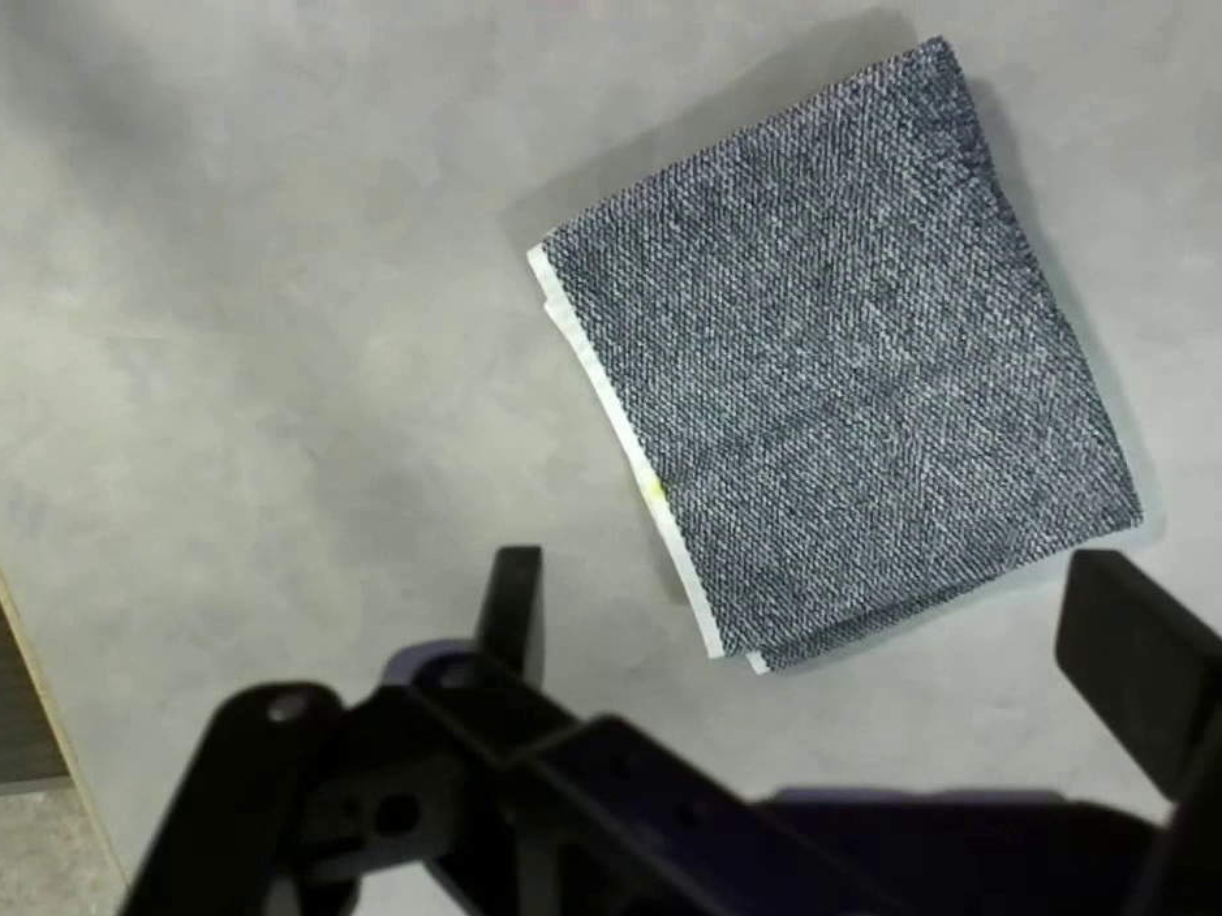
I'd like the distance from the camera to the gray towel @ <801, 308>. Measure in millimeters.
431 mm
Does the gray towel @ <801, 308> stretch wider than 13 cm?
Yep
